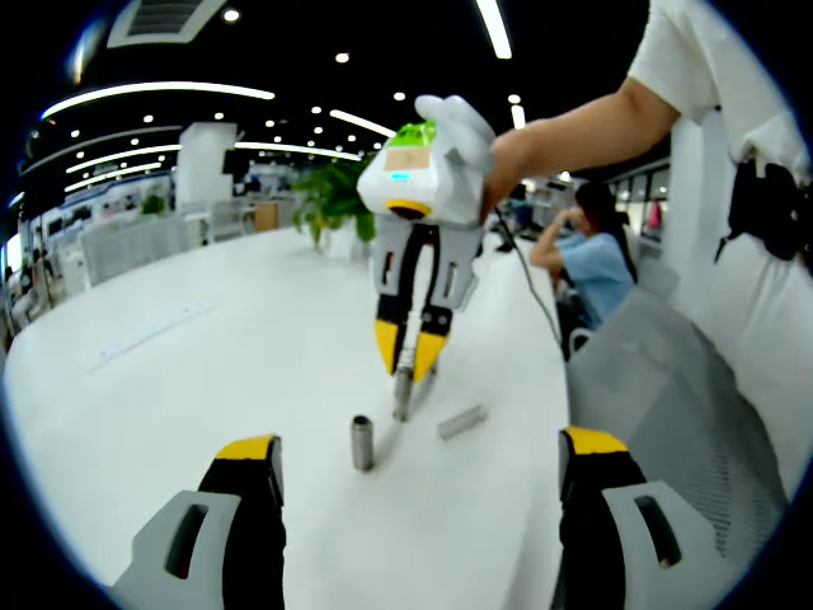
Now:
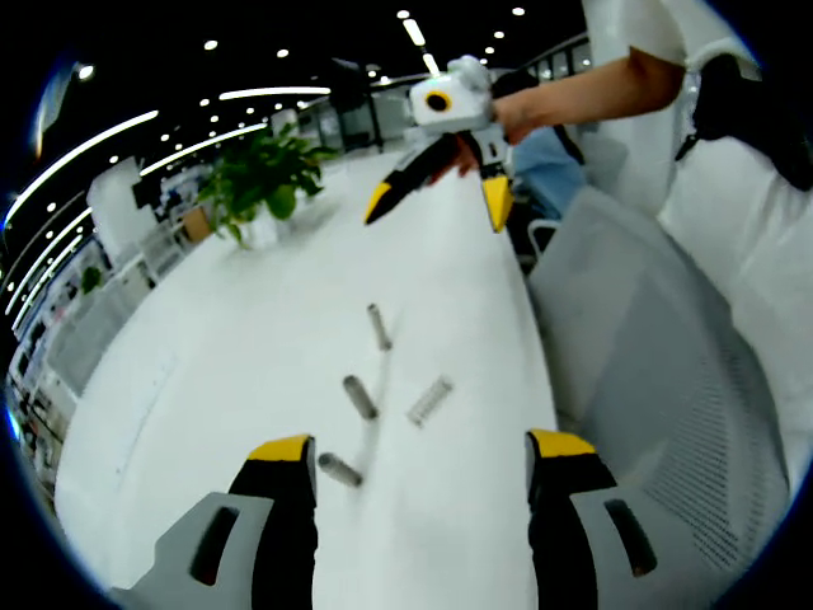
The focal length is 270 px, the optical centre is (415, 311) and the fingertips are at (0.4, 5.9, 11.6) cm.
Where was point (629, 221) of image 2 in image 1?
[667, 317]
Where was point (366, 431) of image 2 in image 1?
[393, 430]
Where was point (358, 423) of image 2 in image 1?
[389, 420]
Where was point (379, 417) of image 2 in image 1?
[407, 424]
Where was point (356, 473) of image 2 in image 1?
[372, 458]
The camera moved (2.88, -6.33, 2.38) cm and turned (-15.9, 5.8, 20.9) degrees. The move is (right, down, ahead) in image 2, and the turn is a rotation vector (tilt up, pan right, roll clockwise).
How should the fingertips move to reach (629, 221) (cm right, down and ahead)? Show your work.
Same point in image 1: (667, 317)
Lens distortion: too large to triangulate
Depth ≈ 19.6 cm
Right of the camera ≈ 21.3 cm
Down from the camera ≈ -8.9 cm
Offset = (right, down, depth) - fingertips = (21.3, -8.9, 19.6) - (0.4, 5.9, 11.6) = (20.9, -14.8, 8.0) cm
Between the fingers? no
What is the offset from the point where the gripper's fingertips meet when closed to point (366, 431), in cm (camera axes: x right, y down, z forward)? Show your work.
Same point in image 1: (393, 430)
Lens distortion: small
Without the rotation = (393, 430) rotated by (15.9, -5.8, -20.9) degrees = (396, 355)
Shift in y = 355 - 431 = -76 px
Pixels from centre = 355 - 311 = 44 px
Depth = (focal length * move down - pixels from centre * move ahead) / shift = (270 * (-6.33) - 44 * 2.38) / (-76) = (-1709.1 - 104.72) / (-76) = -1813.82 / (-76) = 23.9 cm
Right of the camera ≈ -4.7 cm
Down from the camera ≈ 11.6 cm
Offset = (right, down, depth) - fingertips = (-4.7, 11.6, 23.9) - (0.4, 5.9, 11.6) = (-5.1, 5.7, 12.3) cm
Between the fingers? no
